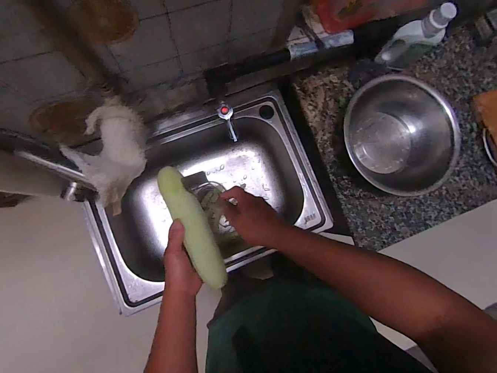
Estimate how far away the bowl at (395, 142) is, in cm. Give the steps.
Opposite edges: (402, 74), (402, 196)
Actual size ≈ 29.5 cm
Apparent size = 196 − 74 = 122 px
Focal length ≈ 250 px
Depth = focal length × actual size ÷ apparent size = 250 × 29.5 ÷ 122 = 60.5 cm
